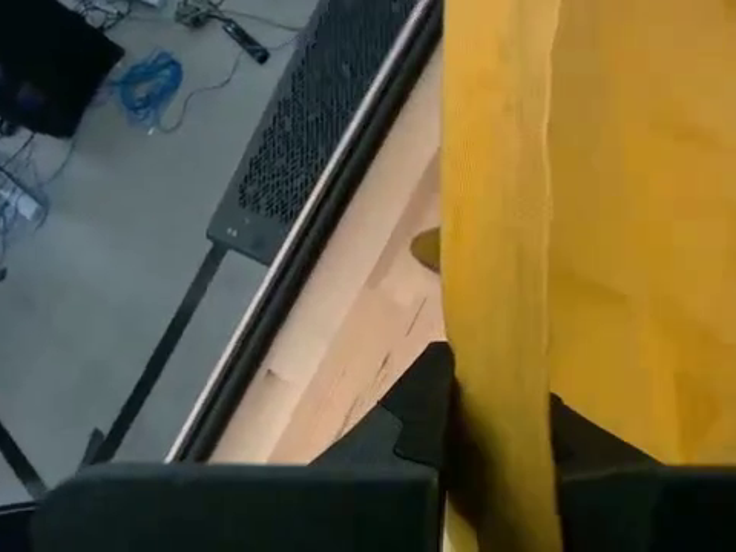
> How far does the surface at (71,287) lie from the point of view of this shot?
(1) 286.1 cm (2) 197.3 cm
2
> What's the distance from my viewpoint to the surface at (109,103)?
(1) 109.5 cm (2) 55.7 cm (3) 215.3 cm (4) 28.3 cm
3
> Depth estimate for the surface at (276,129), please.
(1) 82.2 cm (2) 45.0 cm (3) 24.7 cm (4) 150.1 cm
1
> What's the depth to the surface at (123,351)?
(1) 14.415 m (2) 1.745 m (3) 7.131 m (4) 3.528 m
2
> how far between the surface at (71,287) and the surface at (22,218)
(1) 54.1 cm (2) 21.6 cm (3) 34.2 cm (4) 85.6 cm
1
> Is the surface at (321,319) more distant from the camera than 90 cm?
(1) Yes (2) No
2
